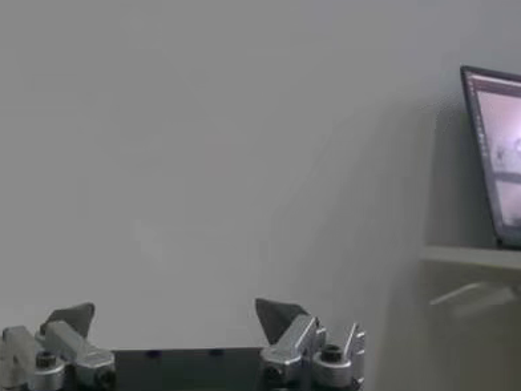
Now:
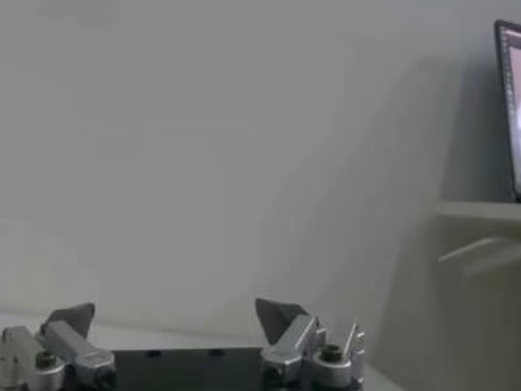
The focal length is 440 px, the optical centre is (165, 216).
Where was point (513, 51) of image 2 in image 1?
[481, 94]
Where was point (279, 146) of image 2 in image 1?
[260, 202]
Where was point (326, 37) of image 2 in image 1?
[298, 95]
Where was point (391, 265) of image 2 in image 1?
[383, 310]
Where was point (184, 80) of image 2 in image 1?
[162, 146]
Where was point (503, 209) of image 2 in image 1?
[483, 255]
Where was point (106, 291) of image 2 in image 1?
hidden
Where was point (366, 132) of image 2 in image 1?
[345, 181]
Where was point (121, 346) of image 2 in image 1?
out of view
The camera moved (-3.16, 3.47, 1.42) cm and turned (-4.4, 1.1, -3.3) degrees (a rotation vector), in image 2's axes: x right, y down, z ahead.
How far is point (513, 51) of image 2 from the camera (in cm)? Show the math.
Match in image 1: (481, 94)
Lens distortion: too large to triangulate
Estimated depth ≈ 58.9 cm
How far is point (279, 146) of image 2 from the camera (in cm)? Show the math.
Match in image 1: (260, 202)
Lens distortion: small
Corrected for the turn = (260, 202) rotated by (4.4, -1.1, 3.3) degrees = (253, 173)
Shift in y = 173 − 146 = 27 px
Pixels from centre = 173 − 216 = -43 px
Depth = (focal length × move down − pixels from centre × move ahead) ÷ shift = (440 × 3.47 − (-43) × 1.42) ÷ 27 = (1526.8 − (-61.06)) ÷ 27 = 1587.86 ÷ 27 = 58.8 cm
